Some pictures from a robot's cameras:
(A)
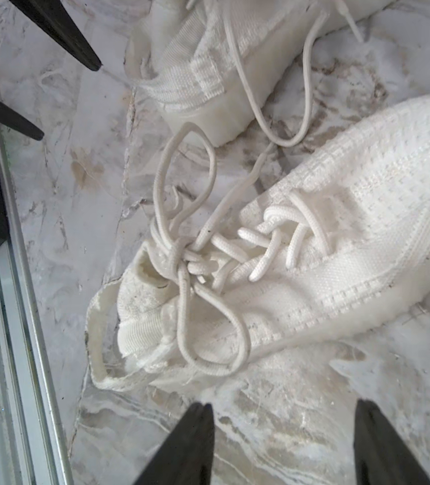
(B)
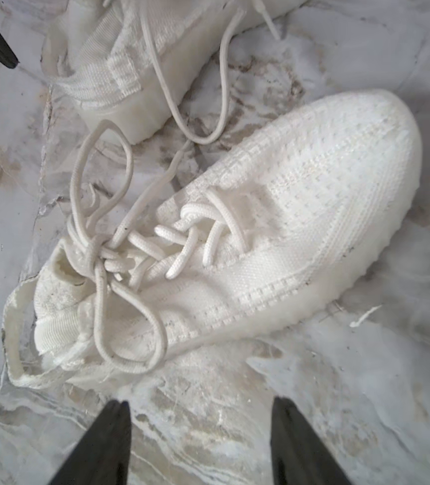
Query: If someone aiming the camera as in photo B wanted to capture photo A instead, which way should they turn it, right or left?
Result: left
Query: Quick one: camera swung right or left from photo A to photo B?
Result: right
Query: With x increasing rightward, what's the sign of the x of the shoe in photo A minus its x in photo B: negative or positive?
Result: positive
